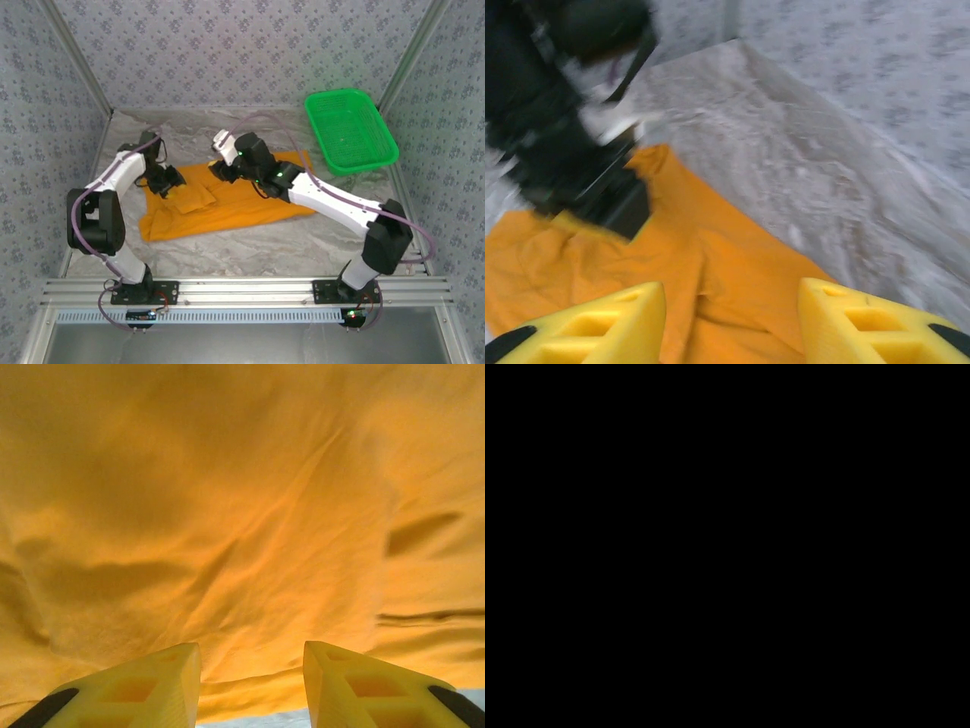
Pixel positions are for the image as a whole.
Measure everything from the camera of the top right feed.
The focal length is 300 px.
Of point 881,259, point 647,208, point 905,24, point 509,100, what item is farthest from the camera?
point 905,24

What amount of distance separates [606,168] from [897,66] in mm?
467

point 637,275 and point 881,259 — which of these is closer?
point 637,275

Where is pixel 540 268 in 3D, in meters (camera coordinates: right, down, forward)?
(-0.203, 0.093, 0.315)

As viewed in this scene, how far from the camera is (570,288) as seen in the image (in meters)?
0.305

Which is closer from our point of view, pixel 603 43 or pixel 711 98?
pixel 603 43

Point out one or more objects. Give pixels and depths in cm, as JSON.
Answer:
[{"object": "shirt", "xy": [712, 280], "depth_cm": 32.8}]

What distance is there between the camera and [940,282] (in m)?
0.362

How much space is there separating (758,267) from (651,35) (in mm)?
263

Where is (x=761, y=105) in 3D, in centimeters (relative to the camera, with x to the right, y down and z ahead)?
(6.0, -14.2, 54.3)

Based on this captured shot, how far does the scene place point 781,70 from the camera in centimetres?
61.8

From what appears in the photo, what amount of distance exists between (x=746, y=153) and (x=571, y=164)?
11.71 inches

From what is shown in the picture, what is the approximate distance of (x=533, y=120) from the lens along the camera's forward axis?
181mm

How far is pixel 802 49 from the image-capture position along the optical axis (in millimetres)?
587

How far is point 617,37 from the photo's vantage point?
0.182 meters

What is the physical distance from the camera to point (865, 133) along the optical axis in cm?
51.9

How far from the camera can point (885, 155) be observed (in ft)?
1.607

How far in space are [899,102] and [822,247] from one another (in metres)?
0.290
